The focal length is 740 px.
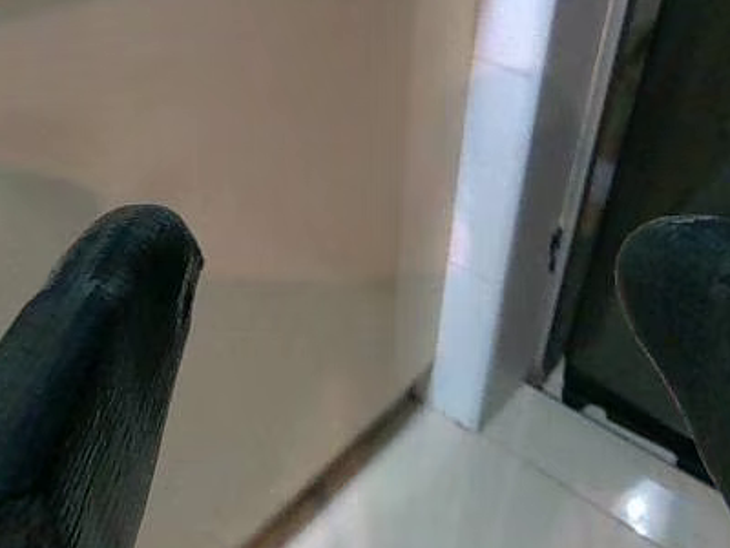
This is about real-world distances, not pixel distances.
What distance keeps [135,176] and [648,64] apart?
604mm

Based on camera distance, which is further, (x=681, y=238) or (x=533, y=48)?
(x=533, y=48)

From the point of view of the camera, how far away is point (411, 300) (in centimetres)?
87.5

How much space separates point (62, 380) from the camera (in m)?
0.06

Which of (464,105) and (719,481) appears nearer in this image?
(719,481)

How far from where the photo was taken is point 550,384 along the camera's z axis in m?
1.12

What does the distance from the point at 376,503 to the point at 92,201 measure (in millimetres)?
650

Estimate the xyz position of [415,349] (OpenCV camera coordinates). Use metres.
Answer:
(0.062, 0.094, 0.944)

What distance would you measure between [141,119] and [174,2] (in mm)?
75

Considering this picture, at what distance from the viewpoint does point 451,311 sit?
960mm

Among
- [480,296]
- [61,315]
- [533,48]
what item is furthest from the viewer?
[480,296]

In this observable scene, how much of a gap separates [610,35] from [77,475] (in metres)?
0.84

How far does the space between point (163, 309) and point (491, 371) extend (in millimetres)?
936

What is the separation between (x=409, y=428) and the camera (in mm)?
1059

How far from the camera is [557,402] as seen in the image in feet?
3.56

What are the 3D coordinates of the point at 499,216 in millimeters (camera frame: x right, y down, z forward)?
(153, -67, 844)

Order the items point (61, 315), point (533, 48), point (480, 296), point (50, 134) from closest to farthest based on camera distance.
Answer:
1. point (61, 315)
2. point (50, 134)
3. point (533, 48)
4. point (480, 296)

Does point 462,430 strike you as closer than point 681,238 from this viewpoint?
No

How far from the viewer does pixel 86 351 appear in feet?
0.22

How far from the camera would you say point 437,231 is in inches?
33.10

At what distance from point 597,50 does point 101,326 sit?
0.82 meters

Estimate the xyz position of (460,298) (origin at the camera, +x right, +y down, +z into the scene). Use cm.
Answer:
(12.0, 3.0, 93.9)

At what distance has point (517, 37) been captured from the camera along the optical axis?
0.72 meters
